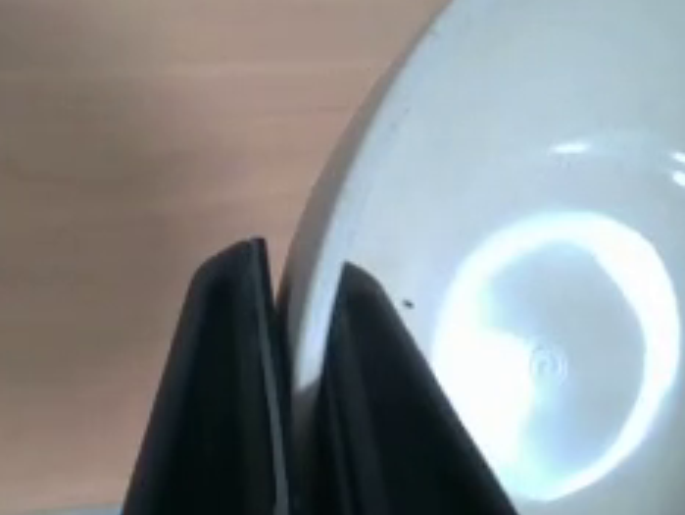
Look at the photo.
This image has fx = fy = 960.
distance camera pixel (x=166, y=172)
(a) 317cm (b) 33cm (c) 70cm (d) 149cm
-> (b) 33cm
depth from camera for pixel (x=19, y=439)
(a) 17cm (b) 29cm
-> (b) 29cm
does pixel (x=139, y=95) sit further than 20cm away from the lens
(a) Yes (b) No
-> (a) Yes
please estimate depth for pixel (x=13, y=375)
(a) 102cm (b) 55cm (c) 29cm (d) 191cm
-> (c) 29cm
